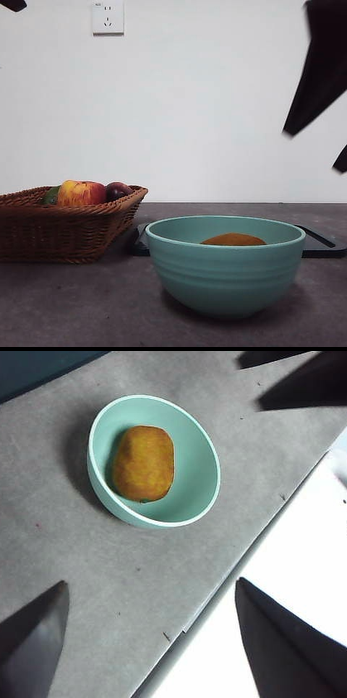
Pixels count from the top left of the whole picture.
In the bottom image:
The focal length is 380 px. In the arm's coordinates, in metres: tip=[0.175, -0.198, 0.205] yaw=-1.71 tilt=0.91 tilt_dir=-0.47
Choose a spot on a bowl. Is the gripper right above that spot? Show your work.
Bowl: pixel (196, 466)
Spot straight below the gripper: (58, 651)
Gap right in the picture: about 0.107 m
Gap up in the picture: about 0.165 m
Picture right, in the arm's axes = (cos(yaw), sin(yaw)) = (cos(-1.71), sin(-1.71)) = (-0.139, -0.990)
Picture up, in the arm's axes = (-sin(yaw), cos(yaw)) = (0.990, -0.139)
Move = gap right * picture right + gap up * picture up = 0.107 * (-0.139, -0.990) + 0.165 * (0.990, -0.139) = (0.148, -0.129) m
Target = tip + move = (0.175, -0.198) + (0.148, -0.129) = (0.323, -0.327) m
Distance to move = sqrt(0.148^2 + (-0.129)^2) = 0.196 m
Lined up (within 0.02 m)? 0.196 >= 0.02, so no
